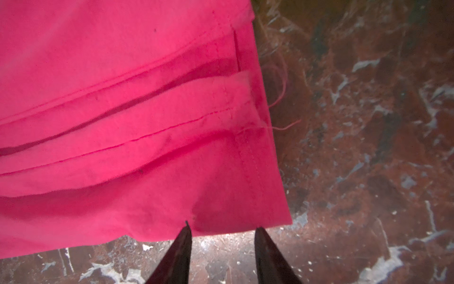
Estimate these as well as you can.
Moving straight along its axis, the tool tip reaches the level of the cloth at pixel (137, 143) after 33mm.
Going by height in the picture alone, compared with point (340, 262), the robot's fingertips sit higher.
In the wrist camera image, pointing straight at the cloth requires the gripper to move up.
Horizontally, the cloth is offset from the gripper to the left.
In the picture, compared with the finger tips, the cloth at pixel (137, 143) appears higher.
